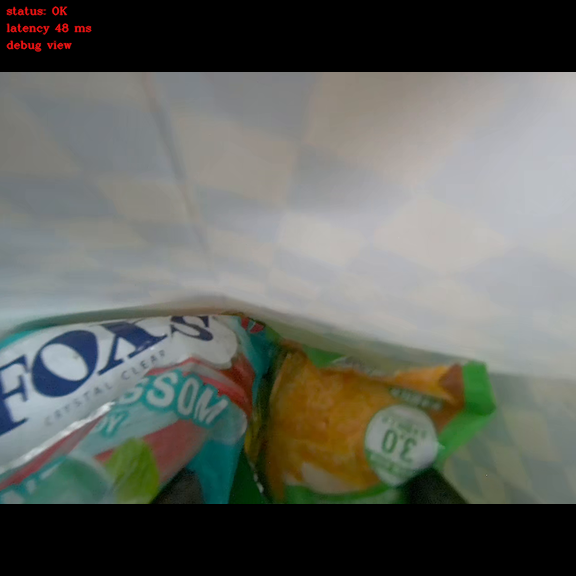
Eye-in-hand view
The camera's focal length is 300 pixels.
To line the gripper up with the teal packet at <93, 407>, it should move 74 mm left and 10 mm up.
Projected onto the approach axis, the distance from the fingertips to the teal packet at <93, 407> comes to 21 mm.
